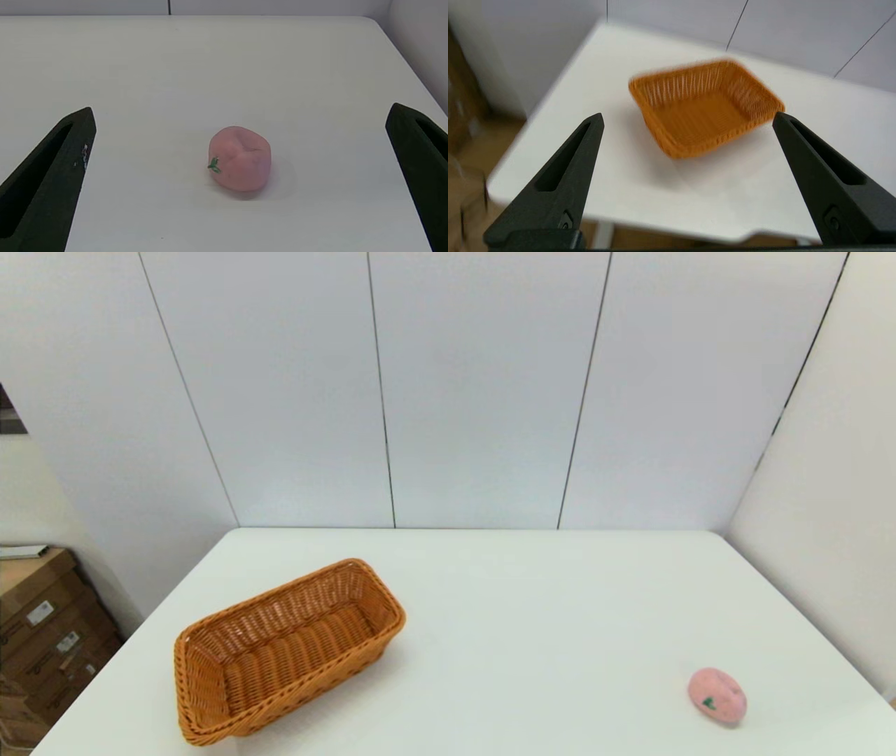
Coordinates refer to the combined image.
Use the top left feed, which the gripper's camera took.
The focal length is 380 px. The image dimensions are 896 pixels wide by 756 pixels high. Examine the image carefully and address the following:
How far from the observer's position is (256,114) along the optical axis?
430 mm

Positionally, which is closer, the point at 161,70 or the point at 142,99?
the point at 142,99

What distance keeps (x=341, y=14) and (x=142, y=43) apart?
343 millimetres

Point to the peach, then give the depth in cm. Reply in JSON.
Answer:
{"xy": [240, 158], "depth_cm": 30.8}

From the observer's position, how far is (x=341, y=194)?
13.24 inches

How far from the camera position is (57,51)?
550 mm

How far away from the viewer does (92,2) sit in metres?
0.649

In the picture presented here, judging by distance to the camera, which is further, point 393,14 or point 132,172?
point 393,14

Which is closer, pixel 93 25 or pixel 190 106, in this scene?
pixel 190 106

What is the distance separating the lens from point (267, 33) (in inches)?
23.88

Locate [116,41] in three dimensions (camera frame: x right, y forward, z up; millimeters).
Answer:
(-165, 580, 130)

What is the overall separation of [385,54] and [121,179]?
1.343 feet

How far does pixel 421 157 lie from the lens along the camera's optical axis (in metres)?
0.105

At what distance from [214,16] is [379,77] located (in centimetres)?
29.8

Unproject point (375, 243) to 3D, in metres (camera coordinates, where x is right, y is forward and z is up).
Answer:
(0.115, 0.297, -0.090)

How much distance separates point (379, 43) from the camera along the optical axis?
1.899 ft

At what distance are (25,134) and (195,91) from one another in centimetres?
19.8

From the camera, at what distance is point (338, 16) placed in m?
0.662
